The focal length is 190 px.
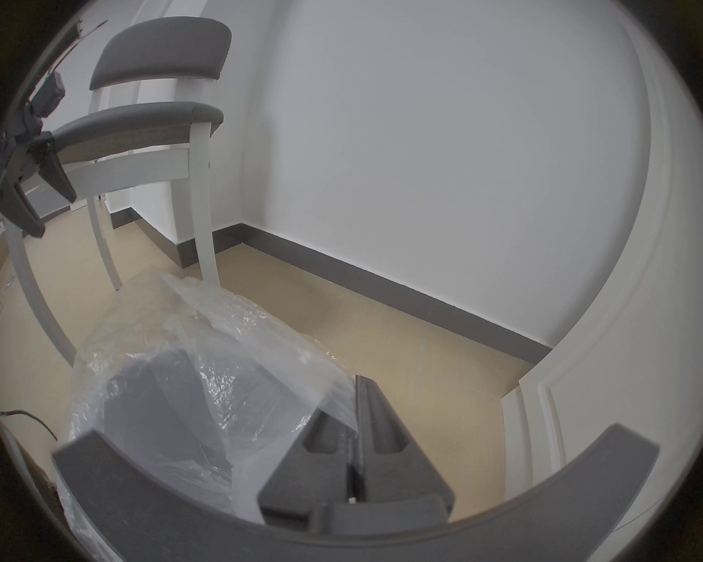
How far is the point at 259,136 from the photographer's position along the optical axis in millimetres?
511

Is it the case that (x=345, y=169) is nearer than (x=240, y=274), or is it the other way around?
(x=345, y=169)

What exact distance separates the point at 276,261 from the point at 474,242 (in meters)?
0.663

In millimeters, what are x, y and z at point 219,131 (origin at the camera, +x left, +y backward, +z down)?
(429, -432, -491)

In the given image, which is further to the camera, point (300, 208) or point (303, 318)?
point (300, 208)

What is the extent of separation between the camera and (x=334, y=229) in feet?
1.902

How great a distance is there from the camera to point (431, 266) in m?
0.519

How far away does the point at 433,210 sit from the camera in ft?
1.469

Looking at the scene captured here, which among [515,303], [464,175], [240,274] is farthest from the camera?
[240,274]

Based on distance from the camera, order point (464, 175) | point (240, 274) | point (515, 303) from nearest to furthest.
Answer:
point (464, 175) < point (515, 303) < point (240, 274)

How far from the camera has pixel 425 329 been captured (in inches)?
22.32

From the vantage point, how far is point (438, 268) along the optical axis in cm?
51.3

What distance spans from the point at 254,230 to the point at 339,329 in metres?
0.531

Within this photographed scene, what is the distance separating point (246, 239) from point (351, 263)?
1.578 feet

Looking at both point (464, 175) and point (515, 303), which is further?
point (515, 303)

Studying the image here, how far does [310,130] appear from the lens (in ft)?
1.496

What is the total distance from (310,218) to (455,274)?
1.561ft

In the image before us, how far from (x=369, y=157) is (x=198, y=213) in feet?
1.381

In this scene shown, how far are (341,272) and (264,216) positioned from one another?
367mm

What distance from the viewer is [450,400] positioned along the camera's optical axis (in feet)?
1.230

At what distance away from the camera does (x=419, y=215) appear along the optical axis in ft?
1.533

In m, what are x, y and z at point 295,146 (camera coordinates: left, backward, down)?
(0.174, -0.494, -0.418)

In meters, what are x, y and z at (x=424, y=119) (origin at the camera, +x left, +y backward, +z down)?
(-0.175, -0.350, -0.392)
